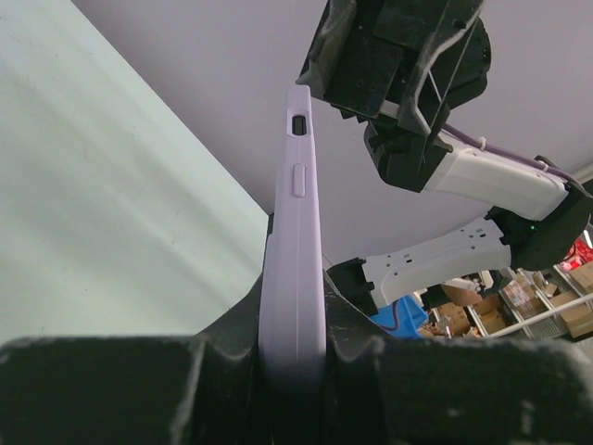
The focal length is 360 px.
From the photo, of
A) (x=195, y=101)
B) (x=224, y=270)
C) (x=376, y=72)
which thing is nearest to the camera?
(x=376, y=72)

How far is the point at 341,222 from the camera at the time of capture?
2.852 feet

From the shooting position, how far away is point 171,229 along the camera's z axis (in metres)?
0.462

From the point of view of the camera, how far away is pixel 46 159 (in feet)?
1.152

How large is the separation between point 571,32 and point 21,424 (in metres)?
0.859

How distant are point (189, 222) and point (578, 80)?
75.2 cm

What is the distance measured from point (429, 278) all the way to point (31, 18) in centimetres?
61.3

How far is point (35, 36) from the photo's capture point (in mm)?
431

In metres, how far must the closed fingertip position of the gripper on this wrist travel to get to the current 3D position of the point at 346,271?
0.407

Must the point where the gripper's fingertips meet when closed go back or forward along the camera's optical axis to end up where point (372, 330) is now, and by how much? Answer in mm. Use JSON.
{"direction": "back", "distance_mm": 69}

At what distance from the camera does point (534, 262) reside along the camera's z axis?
1.548ft

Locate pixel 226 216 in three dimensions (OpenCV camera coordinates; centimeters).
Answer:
(-12.2, -1.5, 60.4)

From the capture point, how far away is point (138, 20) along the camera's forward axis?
622 millimetres

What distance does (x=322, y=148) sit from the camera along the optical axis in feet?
2.513

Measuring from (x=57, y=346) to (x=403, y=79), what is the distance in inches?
10.31

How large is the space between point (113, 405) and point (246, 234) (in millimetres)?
607

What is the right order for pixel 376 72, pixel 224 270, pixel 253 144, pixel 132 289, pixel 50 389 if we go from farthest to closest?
pixel 253 144 > pixel 224 270 > pixel 132 289 > pixel 376 72 > pixel 50 389

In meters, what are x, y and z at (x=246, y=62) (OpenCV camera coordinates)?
(-0.098, -0.302, 0.669)

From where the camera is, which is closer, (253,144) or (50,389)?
(50,389)

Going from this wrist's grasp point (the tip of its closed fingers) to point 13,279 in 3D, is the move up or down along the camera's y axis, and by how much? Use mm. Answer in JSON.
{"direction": "down", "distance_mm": 23}

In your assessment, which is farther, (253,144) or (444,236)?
(253,144)

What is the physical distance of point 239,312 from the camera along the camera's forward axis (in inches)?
3.65

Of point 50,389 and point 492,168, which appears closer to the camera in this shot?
point 50,389

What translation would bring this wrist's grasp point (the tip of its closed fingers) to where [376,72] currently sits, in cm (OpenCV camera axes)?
(5.4, -12.1, 9.4)

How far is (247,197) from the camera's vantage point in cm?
71.8

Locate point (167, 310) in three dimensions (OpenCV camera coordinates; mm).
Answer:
(-141, 90, 384)

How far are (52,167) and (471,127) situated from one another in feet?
2.323
